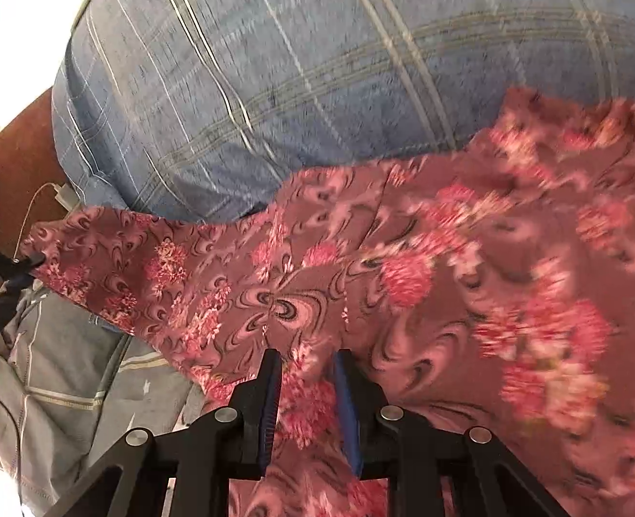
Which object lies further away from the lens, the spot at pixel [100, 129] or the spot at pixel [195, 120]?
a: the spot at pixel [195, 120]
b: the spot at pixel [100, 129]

b

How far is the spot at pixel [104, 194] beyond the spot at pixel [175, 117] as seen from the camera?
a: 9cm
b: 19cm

a

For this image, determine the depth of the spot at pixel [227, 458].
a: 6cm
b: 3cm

a

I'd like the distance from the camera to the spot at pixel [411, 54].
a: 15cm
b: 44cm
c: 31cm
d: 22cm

a

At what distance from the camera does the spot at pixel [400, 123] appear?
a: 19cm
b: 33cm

a

